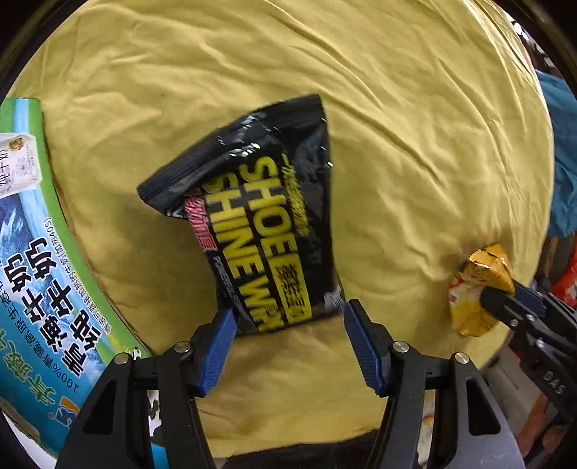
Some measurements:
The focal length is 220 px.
What depth does the camera see pixel x=211, y=424 at?
12.5 centimetres
Estimate the camera's range to pixel x=374, y=64.
9.7 centimetres
Need depth of pixel x=294, y=424 from the camera.
14.1 centimetres
In this picture, how far from the camera is pixel x=376, y=347?
7.0 centimetres
Is the camera more than 20 centimetres away from pixel x=376, y=89? Answer yes or no.
No
Say how far pixel x=376, y=89 is from pixel x=294, y=424.
25.4 centimetres
I want to know how far pixel x=251, y=429 is from the camera.
13.6 centimetres
Pixel x=371, y=334 — depth?
7.8 centimetres
